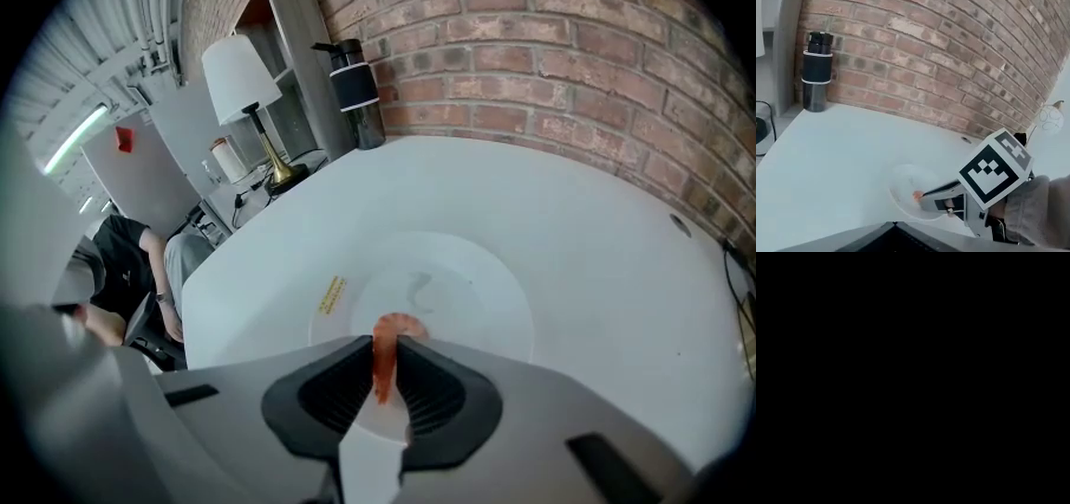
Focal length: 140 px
[request] Could you check which is nearer to the camera, the plate at (906,179) or the surface at (874,146)? Answer in a sentence.
[reply] The plate at (906,179) is closer.
[request] I'm trying to figure out how much farther back the black bottle at (815,69) is than the shrimp at (918,196). Any idea? Tell me briefly.
[reply] Close to 8.0 cm.
[request] Estimate the real-world distance between the surface at (799,178) and the plate at (906,179). Tell me briefly.
[reply] Best guess: 22.2 cm.
